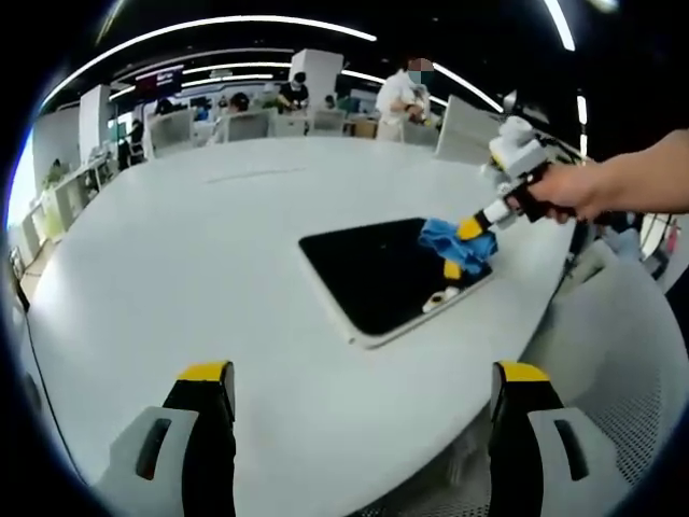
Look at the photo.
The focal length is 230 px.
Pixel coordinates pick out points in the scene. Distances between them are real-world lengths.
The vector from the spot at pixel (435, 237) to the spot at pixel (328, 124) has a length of three hundred six centimetres.
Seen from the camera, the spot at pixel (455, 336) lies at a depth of twenty centimetres.
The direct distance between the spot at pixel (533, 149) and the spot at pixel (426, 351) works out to twenty-six centimetres.
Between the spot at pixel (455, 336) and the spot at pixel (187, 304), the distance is twenty-seven centimetres.
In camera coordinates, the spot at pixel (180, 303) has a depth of eighteen centimetres.
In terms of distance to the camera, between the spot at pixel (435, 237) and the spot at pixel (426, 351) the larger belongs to the spot at pixel (435, 237).
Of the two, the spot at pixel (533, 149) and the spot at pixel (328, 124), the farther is the spot at pixel (328, 124).
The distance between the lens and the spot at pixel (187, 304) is eighteen centimetres.
